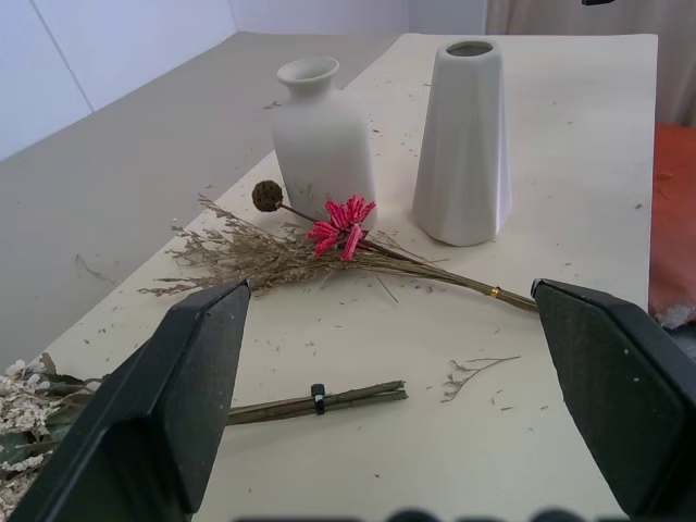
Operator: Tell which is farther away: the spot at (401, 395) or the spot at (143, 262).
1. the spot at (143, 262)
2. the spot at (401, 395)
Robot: 1
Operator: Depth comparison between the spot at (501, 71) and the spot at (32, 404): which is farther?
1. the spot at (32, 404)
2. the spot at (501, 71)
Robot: 2
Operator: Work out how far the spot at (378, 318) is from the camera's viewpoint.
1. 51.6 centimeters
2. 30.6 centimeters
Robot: 2
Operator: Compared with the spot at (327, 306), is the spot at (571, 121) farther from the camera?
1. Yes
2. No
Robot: 1
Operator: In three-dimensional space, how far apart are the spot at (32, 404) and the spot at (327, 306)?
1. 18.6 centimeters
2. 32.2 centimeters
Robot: 1
